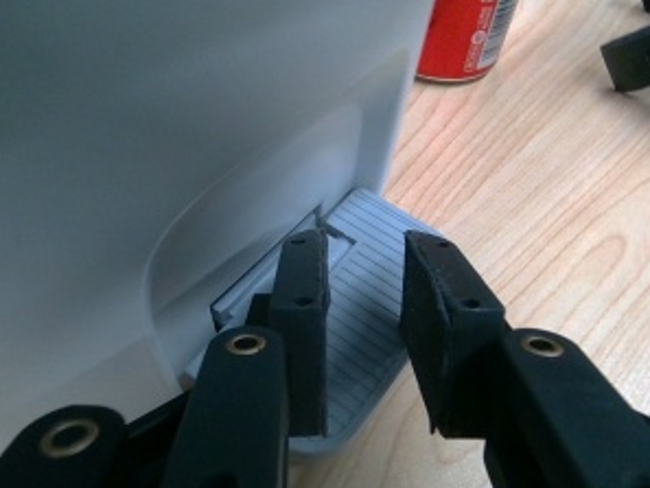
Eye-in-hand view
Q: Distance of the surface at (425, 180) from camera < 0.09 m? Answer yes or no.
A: No
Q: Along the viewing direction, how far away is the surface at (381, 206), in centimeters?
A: 12.6 cm
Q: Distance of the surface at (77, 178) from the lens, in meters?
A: 0.054 m
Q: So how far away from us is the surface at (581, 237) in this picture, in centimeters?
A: 16.4 cm
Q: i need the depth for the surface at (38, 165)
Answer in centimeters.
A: 4.9 cm
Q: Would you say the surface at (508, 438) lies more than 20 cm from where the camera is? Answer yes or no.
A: No
